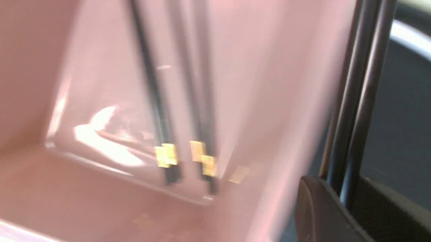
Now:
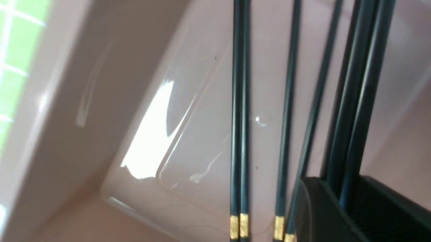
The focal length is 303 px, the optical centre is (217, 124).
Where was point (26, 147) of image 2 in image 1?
out of view
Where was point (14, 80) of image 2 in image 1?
out of view
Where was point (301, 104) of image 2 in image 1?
[194, 51]
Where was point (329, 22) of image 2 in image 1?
out of view
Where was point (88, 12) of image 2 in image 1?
out of view
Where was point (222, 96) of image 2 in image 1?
[131, 52]
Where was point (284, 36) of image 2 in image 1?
out of view
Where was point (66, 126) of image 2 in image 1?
out of view
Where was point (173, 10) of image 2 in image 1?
out of view
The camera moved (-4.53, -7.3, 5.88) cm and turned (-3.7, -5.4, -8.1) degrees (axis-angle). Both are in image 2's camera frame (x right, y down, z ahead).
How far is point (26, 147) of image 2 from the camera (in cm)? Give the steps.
Same point in image 1: out of view, so can't triangulate
Estimated depth ≈ 14.8 cm
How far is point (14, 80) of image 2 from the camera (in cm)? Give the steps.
Same point in image 1: out of view, so can't triangulate
Estimated depth ≈ 23.5 cm
